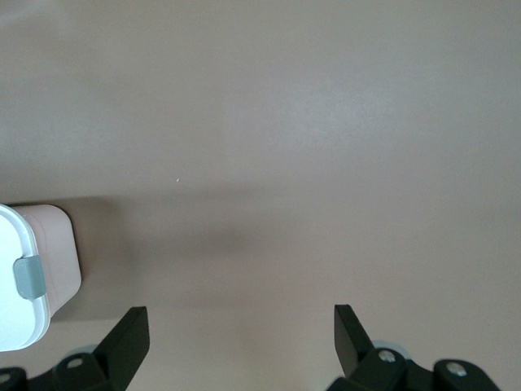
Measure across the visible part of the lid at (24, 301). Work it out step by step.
True span ~ 20.7 cm
Edges: (24, 220), (24, 347)
Span in the image = 347 - 220 = 127 px
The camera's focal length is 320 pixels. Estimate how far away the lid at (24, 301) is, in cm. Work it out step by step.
Distance = focal length * true span / span in the image = 320 * 20.7 / 127 = 52.2 cm
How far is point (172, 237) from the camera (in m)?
0.616
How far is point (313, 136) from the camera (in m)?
0.571
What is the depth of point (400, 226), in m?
0.590
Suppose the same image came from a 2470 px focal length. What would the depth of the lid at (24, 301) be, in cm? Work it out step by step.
Distance = focal length * true span / span in the image = 2470 * 20.7 / 127 = 402.6 cm
